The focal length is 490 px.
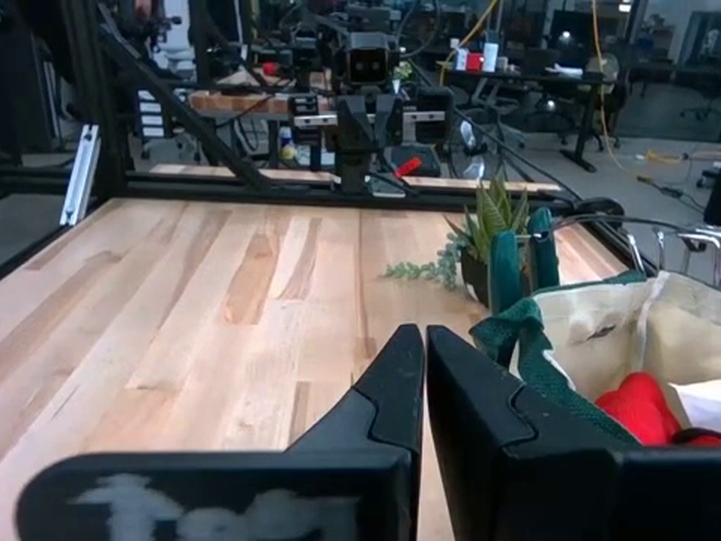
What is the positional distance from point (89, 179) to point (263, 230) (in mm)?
262

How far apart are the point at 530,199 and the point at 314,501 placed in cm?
85.6

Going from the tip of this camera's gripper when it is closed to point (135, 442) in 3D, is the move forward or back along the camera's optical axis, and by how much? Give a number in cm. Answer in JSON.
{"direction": "forward", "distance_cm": 23.1}

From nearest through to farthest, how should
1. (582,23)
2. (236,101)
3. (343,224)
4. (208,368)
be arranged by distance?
(208,368) → (343,224) → (236,101) → (582,23)

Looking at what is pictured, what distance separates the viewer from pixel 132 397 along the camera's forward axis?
1.238ft

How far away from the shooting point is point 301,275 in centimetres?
56.4

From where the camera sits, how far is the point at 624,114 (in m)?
4.394

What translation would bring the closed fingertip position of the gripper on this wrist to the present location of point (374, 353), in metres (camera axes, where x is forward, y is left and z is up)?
(0.330, 0.003, -0.056)

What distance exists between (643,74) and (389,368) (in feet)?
17.022

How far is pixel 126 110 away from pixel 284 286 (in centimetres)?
43.1

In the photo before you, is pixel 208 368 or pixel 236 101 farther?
pixel 236 101

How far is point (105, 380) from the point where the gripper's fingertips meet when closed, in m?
0.364

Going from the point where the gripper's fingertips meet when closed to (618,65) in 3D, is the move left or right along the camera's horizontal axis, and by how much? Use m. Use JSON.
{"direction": "right", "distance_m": 2.133}

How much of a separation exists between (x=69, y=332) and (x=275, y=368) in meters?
0.193

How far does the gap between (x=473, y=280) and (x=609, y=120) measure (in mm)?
4687

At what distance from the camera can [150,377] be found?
1.309 ft

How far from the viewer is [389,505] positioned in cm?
3.4

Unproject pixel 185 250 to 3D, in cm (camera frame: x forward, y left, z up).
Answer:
(61.0, 21.3, 2.5)

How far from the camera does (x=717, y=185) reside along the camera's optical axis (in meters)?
3.506

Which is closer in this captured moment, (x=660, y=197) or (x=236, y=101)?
(x=236, y=101)

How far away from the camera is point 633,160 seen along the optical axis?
4804mm

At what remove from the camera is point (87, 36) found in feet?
2.167

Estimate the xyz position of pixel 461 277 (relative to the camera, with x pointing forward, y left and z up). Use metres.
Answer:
(0.548, -0.116, -0.008)

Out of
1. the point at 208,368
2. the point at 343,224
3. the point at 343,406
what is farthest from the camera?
the point at 343,224

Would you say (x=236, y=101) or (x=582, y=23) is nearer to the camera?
(x=236, y=101)

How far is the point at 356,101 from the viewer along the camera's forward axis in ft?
1.837

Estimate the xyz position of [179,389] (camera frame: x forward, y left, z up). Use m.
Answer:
(0.388, 0.141, -0.093)
